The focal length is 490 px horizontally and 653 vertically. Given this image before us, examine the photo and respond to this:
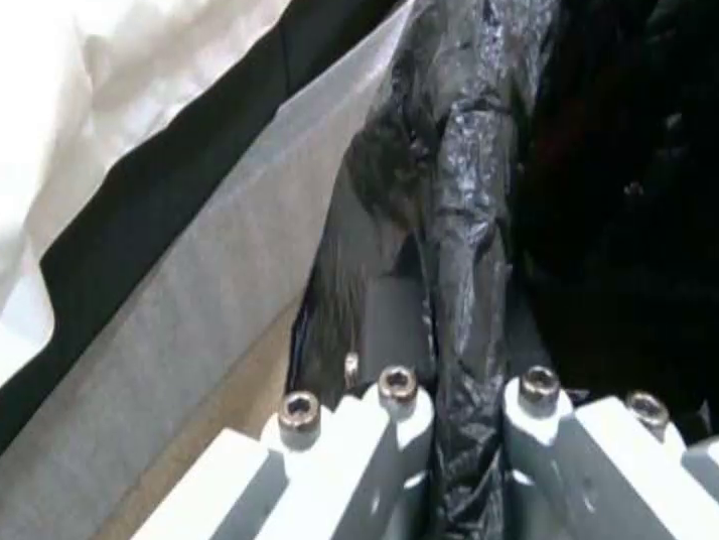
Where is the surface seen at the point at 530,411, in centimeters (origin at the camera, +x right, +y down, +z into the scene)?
(3.0, 1.9, 8.4)

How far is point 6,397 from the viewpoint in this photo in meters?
0.314

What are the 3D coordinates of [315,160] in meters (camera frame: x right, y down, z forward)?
(-0.047, -0.091, 0.545)

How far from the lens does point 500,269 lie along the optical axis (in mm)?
96

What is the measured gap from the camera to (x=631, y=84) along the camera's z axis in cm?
16.9

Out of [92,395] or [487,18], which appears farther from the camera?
[92,395]

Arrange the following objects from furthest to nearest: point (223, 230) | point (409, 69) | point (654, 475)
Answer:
point (223, 230), point (409, 69), point (654, 475)

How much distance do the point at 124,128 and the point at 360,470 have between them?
0.847ft

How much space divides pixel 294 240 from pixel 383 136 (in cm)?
44.5

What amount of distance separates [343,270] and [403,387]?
0.059m

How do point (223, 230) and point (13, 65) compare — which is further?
point (223, 230)

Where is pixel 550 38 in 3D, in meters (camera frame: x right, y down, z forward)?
(0.045, -0.041, 0.111)

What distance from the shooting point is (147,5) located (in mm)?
264

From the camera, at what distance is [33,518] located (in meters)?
0.402

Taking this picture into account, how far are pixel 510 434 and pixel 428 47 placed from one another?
2.80 inches

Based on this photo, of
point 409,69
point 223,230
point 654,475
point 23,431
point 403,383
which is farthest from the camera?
point 223,230

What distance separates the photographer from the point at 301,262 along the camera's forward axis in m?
0.598

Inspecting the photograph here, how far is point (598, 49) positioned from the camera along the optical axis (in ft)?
0.502

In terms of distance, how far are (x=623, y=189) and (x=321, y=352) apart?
0.135 m

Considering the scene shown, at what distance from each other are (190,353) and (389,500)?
45.4cm

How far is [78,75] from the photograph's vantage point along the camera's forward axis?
0.238 meters

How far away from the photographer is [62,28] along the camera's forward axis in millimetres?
223

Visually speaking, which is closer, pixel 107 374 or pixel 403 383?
pixel 403 383
